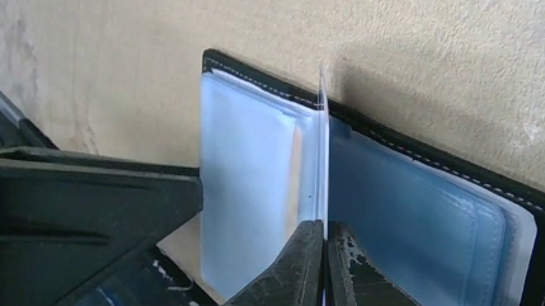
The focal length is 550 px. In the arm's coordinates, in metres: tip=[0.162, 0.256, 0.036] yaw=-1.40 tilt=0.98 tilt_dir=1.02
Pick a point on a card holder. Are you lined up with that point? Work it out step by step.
Card holder: at (468, 235)
Where the gripper would land if it went straight down: (385, 217)
Gap right in the picture ≈ 0.029 m
Gap up in the picture ≈ 0.003 m
Picture right, in the arm's axes = (cos(yaw), sin(yaw)) = (cos(-1.40), sin(-1.40)) = (0.170, -0.985)
Picture up, in the arm's axes = (-sin(yaw), cos(yaw)) = (0.985, 0.170)
Move = gap right × picture right + gap up × picture up = 0.029 × (0.170, -0.985) + 0.003 × (0.985, 0.170) = (0.008, -0.028) m
Target = tip + move = (0.162, 0.256) + (0.008, -0.028) = (0.170, 0.228) m
Distance to move = √(0.008² + (-0.028)²) = 0.029 m
Lined up (within 0.02 m)? 0.029 ≥ 0.02, so no
